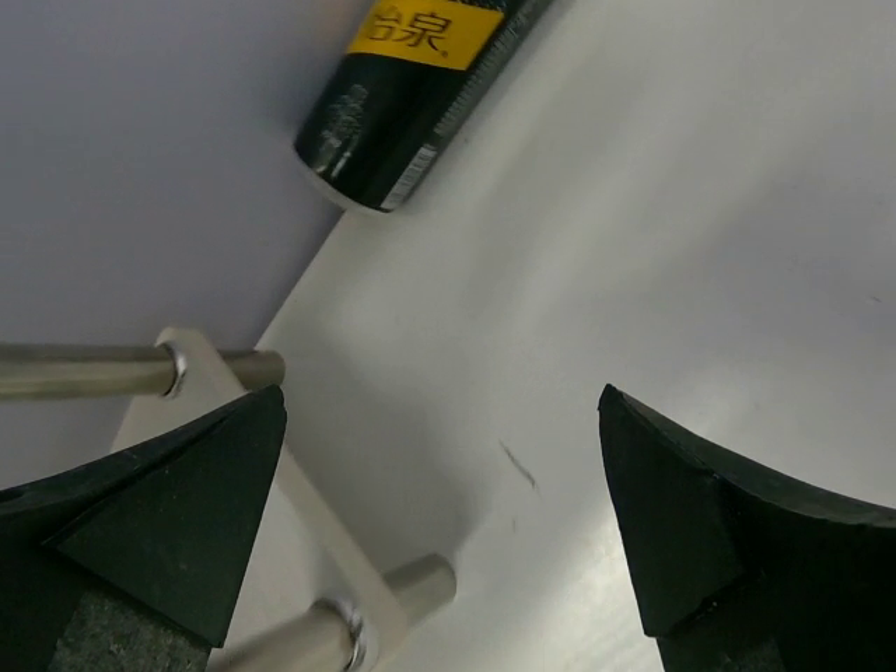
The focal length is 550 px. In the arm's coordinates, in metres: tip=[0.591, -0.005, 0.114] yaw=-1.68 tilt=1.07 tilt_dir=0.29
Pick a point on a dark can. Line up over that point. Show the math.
Dark can: at (424, 59)
Spot straight below the gripper: (582, 391)
Error right in the picture ≈ -0.046 m
Error up in the picture ≈ 0.136 m
Picture right, in the arm's axes = (cos(yaw), sin(yaw)) = (cos(-1.68), sin(-1.68)) = (-0.109, -0.994)
Picture up, in the arm's axes = (-sin(yaw), cos(yaw)) = (0.994, -0.109)
Move = error right * picture right + error up * picture up = -0.046 * (-0.109, -0.994) + 0.136 * (0.994, -0.109) = (0.140, 0.031) m
Target = tip + move = (0.591, -0.005) + (0.140, 0.031) = (0.731, 0.026) m
Distance to move = sqrt(0.140^2 + 0.031^2) = 0.143 m
Already lined up (within 0.02 m)? 0.143 >= 0.02, so no
